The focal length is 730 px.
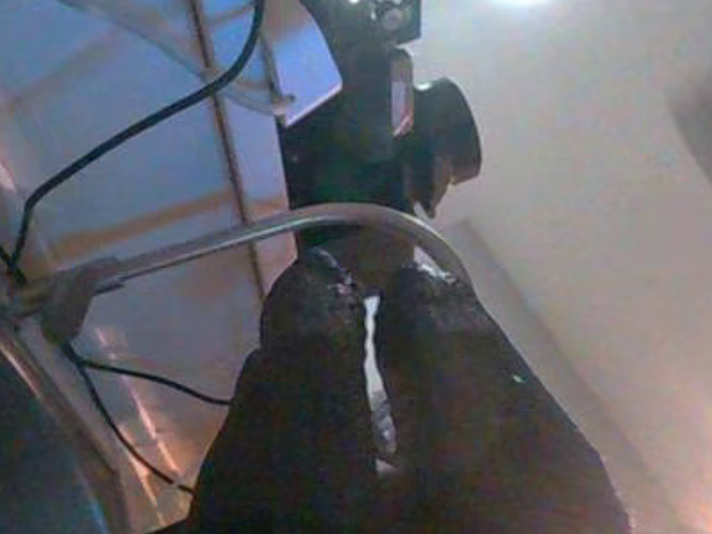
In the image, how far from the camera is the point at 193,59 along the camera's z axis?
0.483 m

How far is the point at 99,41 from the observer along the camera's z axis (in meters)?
0.451

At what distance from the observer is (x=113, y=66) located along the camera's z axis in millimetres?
468

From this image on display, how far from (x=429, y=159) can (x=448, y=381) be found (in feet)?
2.417

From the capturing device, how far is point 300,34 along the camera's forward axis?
1.557 feet

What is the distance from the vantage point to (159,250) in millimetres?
537

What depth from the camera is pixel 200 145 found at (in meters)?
0.545

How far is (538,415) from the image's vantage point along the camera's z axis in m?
0.066

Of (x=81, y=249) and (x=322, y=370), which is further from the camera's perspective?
(x=81, y=249)

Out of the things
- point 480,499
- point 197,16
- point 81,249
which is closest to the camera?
point 480,499

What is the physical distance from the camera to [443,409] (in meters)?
0.067

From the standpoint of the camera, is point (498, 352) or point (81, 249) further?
point (81, 249)

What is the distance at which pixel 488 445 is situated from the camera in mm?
64

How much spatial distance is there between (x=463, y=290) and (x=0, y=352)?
1.633ft

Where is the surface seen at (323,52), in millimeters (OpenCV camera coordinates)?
(-22, -146, 490)

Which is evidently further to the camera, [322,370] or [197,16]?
[197,16]

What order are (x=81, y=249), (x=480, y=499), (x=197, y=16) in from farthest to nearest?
(x=81, y=249) → (x=197, y=16) → (x=480, y=499)

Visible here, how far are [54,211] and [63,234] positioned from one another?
0.026 meters

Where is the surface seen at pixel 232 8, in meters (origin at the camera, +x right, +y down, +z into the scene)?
(-0.080, -0.167, 0.458)

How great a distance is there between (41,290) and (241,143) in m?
0.182

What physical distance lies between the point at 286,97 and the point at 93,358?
1.142 feet

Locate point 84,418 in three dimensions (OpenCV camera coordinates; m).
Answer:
(-0.253, 0.142, 0.661)

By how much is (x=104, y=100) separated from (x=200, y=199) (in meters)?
0.127
